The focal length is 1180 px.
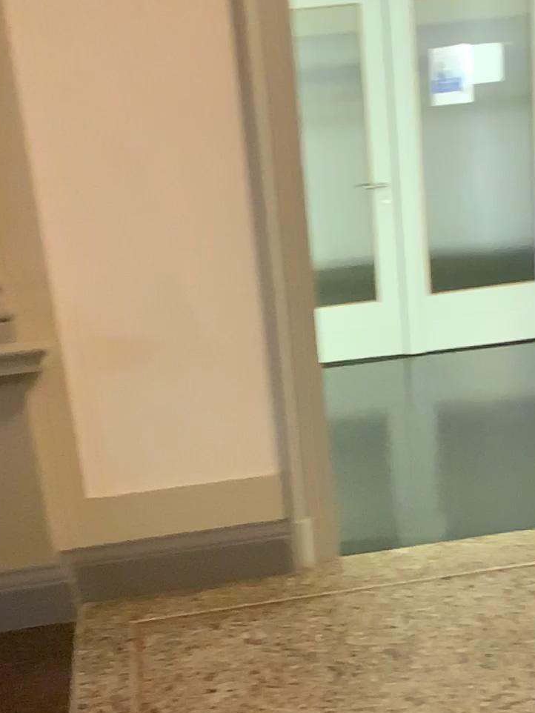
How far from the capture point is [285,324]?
3.83m

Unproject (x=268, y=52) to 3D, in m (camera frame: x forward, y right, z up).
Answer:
(3.62, 0.01, 0.90)

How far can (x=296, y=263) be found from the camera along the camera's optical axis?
3848mm

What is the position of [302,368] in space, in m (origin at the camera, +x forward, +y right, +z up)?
(3.89, 0.11, -0.04)

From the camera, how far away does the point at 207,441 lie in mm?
3876

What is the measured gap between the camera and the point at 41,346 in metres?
3.74

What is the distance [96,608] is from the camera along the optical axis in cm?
378

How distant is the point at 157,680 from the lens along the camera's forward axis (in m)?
3.26

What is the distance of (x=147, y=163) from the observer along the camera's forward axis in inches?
144

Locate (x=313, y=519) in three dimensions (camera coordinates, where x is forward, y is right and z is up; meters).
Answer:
(3.96, 0.16, -0.55)

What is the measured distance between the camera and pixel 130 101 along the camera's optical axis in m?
3.63

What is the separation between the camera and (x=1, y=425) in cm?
368

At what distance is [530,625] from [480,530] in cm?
84
